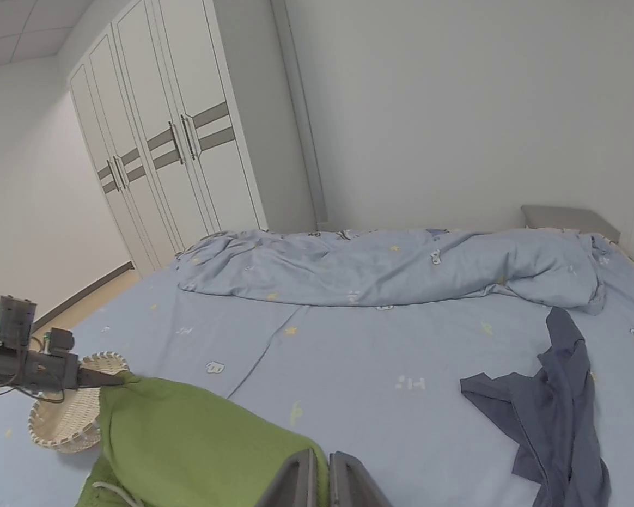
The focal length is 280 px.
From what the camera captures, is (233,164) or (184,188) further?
(184,188)

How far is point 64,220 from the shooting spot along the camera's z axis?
2.709m

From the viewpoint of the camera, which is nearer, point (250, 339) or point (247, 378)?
point (247, 378)

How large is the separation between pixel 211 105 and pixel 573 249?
151.1cm

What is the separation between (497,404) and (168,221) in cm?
194.8

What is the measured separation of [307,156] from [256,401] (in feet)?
5.013

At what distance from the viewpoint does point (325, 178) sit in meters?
1.730

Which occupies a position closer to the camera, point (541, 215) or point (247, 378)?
point (247, 378)

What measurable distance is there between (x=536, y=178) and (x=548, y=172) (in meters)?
0.068

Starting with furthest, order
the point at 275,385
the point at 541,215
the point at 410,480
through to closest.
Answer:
the point at 541,215
the point at 275,385
the point at 410,480

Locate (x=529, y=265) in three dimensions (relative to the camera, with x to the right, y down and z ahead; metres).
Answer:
(0.520, 0.008, 0.597)

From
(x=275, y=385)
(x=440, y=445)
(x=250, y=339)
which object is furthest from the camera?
(x=250, y=339)

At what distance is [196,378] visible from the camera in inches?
21.05

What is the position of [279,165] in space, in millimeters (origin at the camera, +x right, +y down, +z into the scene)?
(-197, -472, 1514)

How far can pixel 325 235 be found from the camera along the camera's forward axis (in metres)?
1.190

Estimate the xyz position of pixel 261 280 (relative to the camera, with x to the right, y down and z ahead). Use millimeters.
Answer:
(-171, 79, 865)

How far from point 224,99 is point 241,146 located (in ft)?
0.761

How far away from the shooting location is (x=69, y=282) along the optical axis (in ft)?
9.035

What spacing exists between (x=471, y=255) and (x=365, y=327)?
1.102 ft

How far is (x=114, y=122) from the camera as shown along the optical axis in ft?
5.262

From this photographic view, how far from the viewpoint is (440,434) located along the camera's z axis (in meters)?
0.329

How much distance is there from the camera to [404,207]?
1588 millimetres

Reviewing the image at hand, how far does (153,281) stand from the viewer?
1.196 metres
